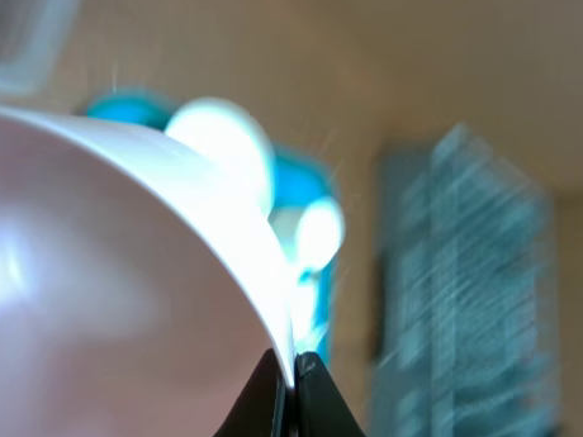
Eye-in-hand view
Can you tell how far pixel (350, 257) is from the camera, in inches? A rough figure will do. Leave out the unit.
20
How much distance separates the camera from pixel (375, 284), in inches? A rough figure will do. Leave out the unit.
22
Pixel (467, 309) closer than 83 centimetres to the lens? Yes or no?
Yes
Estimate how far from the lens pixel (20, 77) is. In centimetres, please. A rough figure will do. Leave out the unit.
28
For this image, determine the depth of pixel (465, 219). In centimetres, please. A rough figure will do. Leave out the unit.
59
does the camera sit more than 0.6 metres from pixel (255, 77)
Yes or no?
No
